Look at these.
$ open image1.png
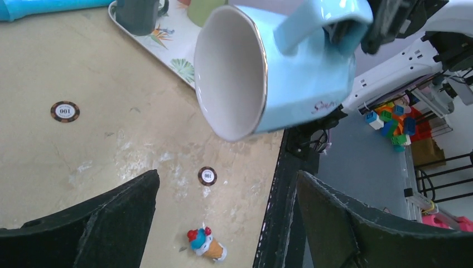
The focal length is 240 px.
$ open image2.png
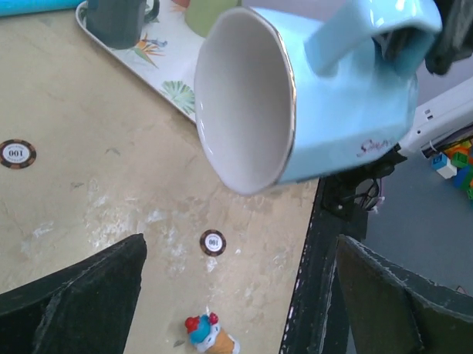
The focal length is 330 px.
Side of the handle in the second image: right.
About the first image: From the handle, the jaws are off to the left as seen in the photo.
